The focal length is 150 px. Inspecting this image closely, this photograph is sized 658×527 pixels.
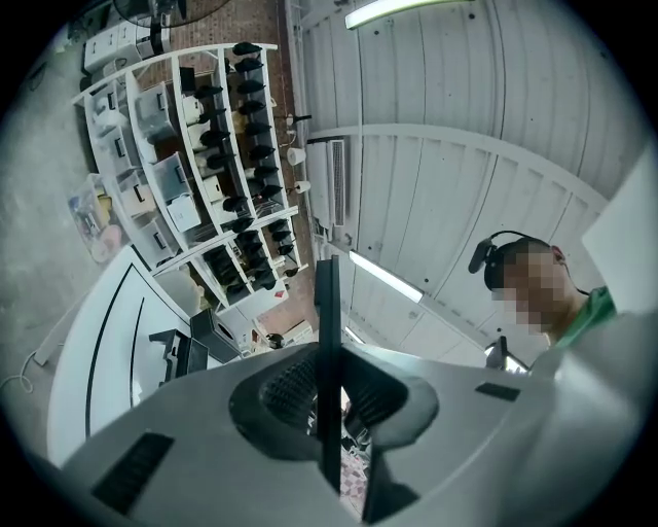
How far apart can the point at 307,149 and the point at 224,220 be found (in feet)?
5.995

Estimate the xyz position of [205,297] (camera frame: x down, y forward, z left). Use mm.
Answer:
(507, 2051, 1953)

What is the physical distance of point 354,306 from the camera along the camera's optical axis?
4270 millimetres

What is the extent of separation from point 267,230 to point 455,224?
2.468 meters

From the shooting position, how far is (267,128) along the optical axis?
132.5 centimetres

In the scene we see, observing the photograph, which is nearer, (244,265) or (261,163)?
(261,163)

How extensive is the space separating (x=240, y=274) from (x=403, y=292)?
232.1 centimetres

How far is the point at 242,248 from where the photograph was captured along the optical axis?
1939 mm

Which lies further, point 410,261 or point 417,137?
point 410,261

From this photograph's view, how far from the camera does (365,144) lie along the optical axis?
1.820m

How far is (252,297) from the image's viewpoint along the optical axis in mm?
2438

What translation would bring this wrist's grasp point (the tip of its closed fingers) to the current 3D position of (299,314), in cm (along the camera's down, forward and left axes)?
(153.2, 477.6, 94.5)

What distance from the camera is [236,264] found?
6.406 ft

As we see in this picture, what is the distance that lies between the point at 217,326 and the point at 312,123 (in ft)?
11.069

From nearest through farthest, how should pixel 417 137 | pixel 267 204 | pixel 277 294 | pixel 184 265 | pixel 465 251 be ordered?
1. pixel 417 137
2. pixel 465 251
3. pixel 184 265
4. pixel 267 204
5. pixel 277 294

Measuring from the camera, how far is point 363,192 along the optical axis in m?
2.286

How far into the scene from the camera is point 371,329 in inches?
156.66

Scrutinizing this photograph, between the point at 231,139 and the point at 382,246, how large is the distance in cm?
252.8

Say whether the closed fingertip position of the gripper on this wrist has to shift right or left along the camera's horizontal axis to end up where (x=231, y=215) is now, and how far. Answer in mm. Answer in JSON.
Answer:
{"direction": "left", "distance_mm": 1145}

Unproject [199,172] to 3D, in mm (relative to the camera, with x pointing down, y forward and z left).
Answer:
(-962, 1171, 1316)

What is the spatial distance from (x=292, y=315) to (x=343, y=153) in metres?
4.414

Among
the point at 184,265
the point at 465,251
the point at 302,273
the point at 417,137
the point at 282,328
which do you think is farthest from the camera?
the point at 282,328

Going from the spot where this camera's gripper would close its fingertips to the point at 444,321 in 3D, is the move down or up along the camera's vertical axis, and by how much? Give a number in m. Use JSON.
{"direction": "down", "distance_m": 0.727}

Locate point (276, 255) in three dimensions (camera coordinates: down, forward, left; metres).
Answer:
(-0.170, 2.483, 0.866)

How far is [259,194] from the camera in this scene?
1.766 meters

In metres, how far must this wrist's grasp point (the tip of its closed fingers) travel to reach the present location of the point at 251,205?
1.996
